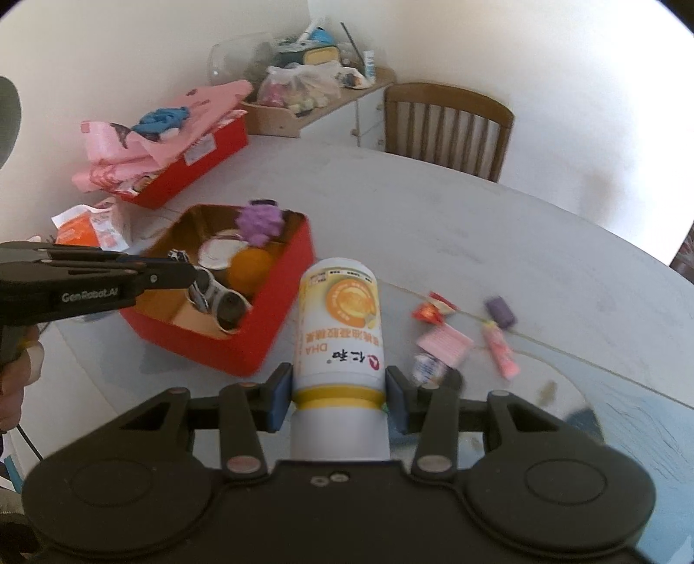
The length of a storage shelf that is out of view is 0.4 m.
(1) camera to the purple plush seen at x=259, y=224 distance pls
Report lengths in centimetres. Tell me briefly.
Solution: Maybe 33.1 cm.
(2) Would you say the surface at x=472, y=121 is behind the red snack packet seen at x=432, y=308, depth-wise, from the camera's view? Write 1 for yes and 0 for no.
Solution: 1
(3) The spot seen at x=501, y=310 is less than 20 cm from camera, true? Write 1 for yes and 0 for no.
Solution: 0
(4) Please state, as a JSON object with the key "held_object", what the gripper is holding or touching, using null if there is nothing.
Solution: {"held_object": "white and orange bottle"}
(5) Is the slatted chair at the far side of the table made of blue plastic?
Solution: No, it is brown wood.
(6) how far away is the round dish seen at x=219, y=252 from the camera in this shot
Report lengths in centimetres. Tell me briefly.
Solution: About 37.3 cm.
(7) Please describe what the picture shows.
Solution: A black gripper holds a bottle with an orange-patterned label above a table on which there are an open red box of assorted items and several small objects, with a chair and a cluttered cabinet in the background.
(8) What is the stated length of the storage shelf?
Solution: The stated length of the storage shelf is 0.4 m.
